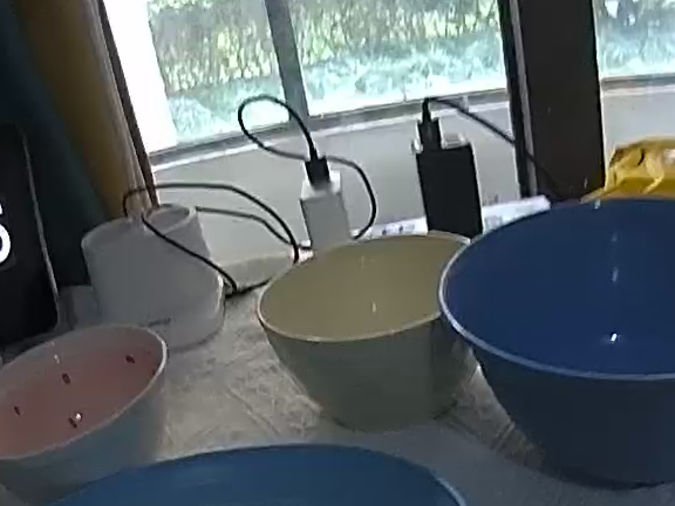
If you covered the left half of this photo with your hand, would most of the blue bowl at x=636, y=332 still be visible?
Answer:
Yes
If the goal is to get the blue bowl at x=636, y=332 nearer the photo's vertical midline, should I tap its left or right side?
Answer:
Right
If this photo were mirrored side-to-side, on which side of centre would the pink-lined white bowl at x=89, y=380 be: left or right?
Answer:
Right
